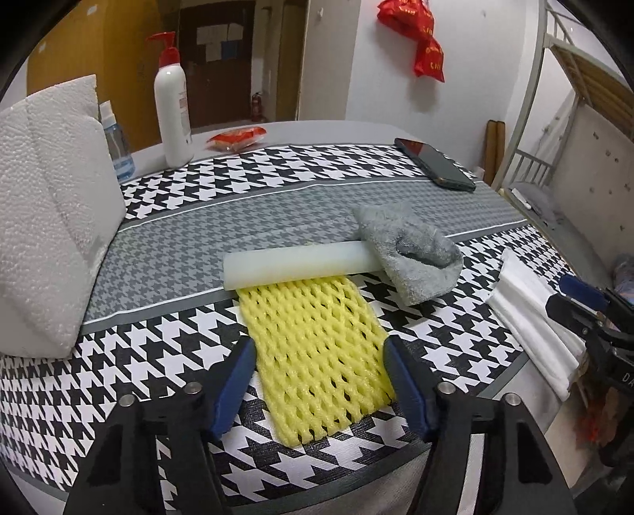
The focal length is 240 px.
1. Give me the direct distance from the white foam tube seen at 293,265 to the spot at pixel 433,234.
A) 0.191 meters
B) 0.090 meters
B
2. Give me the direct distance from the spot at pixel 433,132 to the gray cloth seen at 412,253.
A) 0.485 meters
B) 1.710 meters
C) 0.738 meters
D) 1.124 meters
B
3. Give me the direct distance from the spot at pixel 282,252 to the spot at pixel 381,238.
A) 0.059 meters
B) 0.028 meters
A
